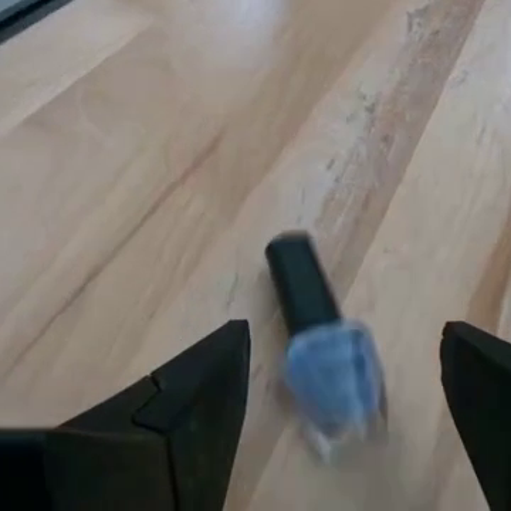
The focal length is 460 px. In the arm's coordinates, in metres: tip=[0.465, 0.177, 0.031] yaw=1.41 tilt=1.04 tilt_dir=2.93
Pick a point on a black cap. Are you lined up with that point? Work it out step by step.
Black cap: at (303, 284)
Where the gripper would land, going straight down: (336, 355)
Offset right in the image ≈ -0.008 m
Offset up in the image ≈ 0.023 m
Image right, in the arm's axes = (cos(yaw), sin(yaw)) = (cos(1.41), sin(1.41)) = (0.160, 0.987)
Image up, in the arm's axes = (-sin(yaw), cos(yaw)) = (-0.987, 0.160)
Move = offset right × image right + offset up × image up = -0.008 × (0.160, 0.987) + 0.023 × (-0.987, 0.160) = (-0.024, -0.004) m
Goal = tip + move = (0.465, 0.177) + (-0.024, -0.004) = (0.441, 0.173) m
Distance to move = √((-0.024)² + (-0.004)²) = 0.024 m
Lined up (within 0.02 m)? 0.024 ≥ 0.02, so no
